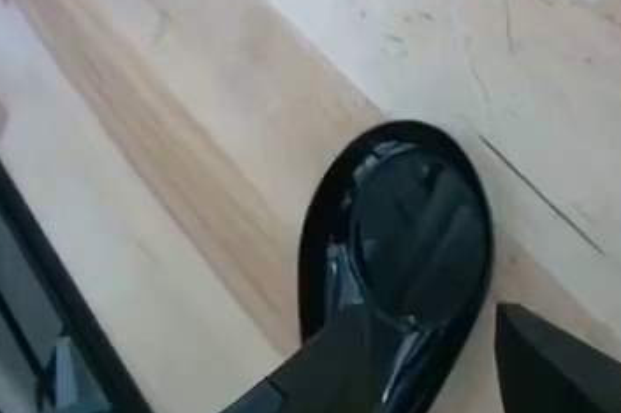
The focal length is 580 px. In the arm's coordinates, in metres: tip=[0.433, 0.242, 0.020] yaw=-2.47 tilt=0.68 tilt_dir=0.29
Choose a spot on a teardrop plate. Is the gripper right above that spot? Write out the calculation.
Teardrop plate: pixel (403, 250)
Where the gripper would land: (484, 316)
Error right in the image ≈ -0.019 m
Error up in the image ≈ 0.013 m
Image right, in the arm's axes = (cos(yaw), sin(yaw)) = (cos(-2.47), sin(-2.47)) = (-0.783, -0.622)
Image up, in the arm's axes = (-sin(yaw), cos(yaw)) = (0.622, -0.783)
Move = error right · image right + error up · image up = -0.019 · (-0.783, -0.622) + 0.013 · (0.622, -0.783) = (0.023, 0.002) m
Target = tip + move = (0.433, 0.242) + (0.023, 0.002) = (0.456, 0.244) m
Length of the move = √(0.023² + 0.002²) = 0.023 m
Lined up (within 0.02 m)? 0.023 ≥ 0.02, so no
